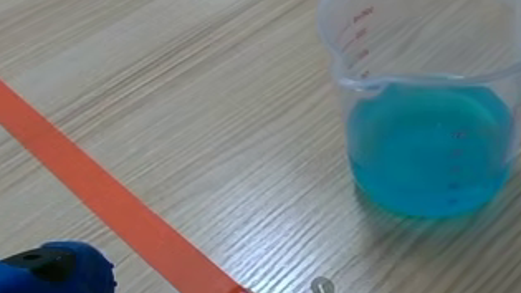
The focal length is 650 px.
Tell me how wide the little pale teal liquid at [425, 146] is. 6.6 cm
